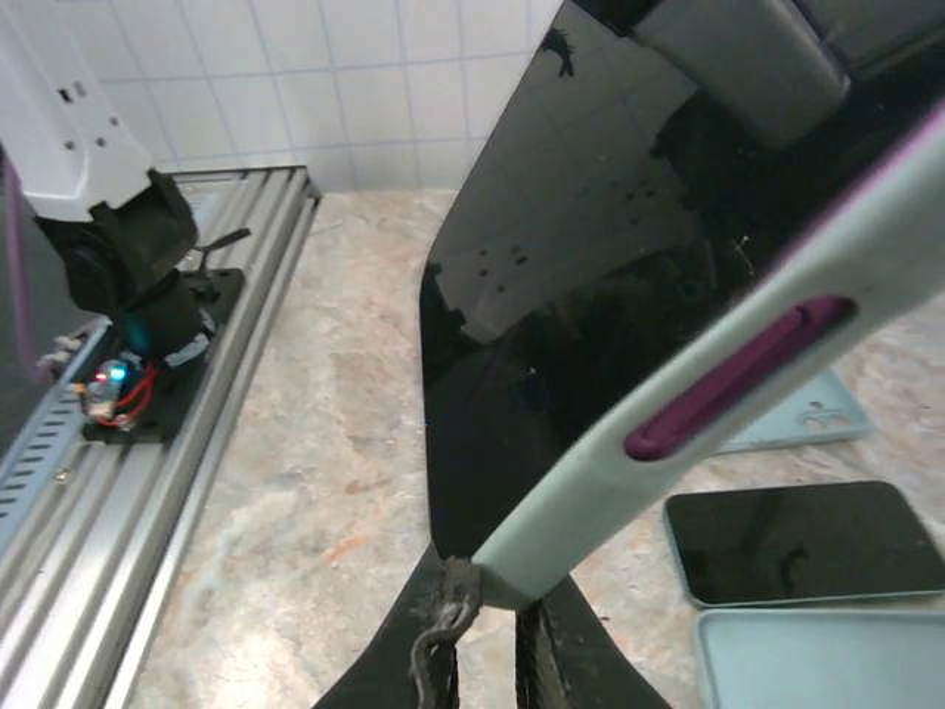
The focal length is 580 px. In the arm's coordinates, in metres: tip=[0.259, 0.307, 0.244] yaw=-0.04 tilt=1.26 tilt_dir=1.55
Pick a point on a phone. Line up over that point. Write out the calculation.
Phone: at (837, 539)
Spot straight below the gripper: below the image
Gap right in the image ~ 0.193 m
Gap up in the image ~ 0.123 m
Image right, in the arm's axes = (cos(yaw), sin(yaw)) = (cos(-0.04), sin(-0.04)) = (0.999, -0.040)
Image up, in the arm's axes = (-sin(yaw), cos(yaw)) = (0.040, 0.999)
Move = gap right * image right + gap up * image up = 0.193 * (0.999, -0.040) + 0.123 * (0.040, 0.999) = (0.198, 0.115) m
Goal = tip + move = (0.259, 0.307) + (0.198, 0.115) = (0.457, 0.422) m
Distance to move = sqrt(0.198**2 + 0.115**2) = 0.229 m
Already lined up (within 0.02 m)? 0.229 >= 0.02, so no
